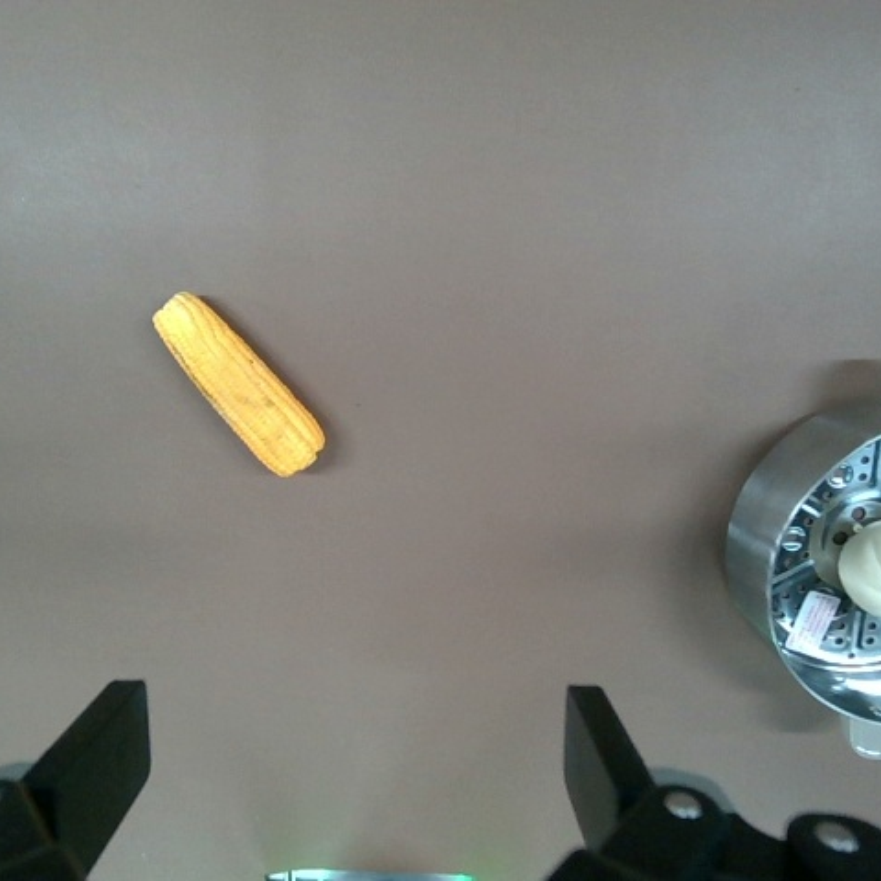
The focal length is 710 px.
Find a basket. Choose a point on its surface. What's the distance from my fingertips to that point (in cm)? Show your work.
Where the fingertips would meet: pixel (363, 701), depth ≈ 16.4 cm
Basket: pixel (773, 553), depth ≈ 49.0 cm
Ahead = object depth - fingertip depth = 49.0 - 16.4 = 32.6 cm
Right of the fingertips ≈ 26.3 cm
Down from the fingertips ≈ 1.7 cm
Straight-line distance = sqrt(ahead^2 + right^2 + down^2) = sqrt(32.6^2 + 26.3^2 + 1.7^2) = 41.9 cm
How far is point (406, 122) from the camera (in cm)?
50.3
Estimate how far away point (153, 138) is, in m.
0.510
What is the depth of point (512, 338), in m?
0.536
